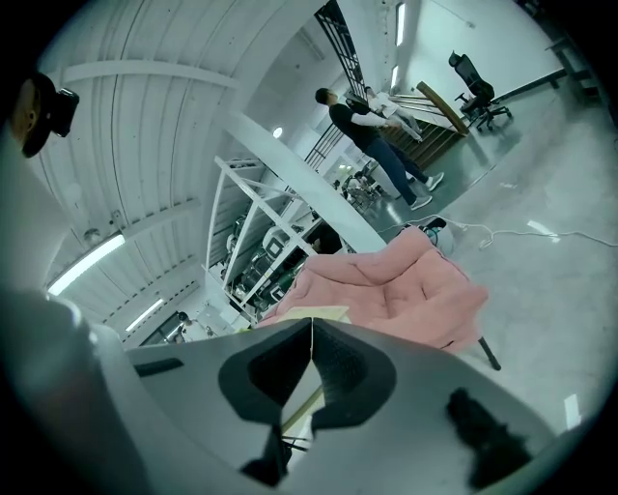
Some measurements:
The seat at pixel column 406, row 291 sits 656 millimeters from the camera.
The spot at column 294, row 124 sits 5624 millimeters from the camera.
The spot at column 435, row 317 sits 281 millimeters from the camera.
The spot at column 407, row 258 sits 704 millimeters from the camera.
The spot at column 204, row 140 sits 1490 millimeters from the camera.
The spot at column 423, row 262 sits 643 millimeters from the camera.
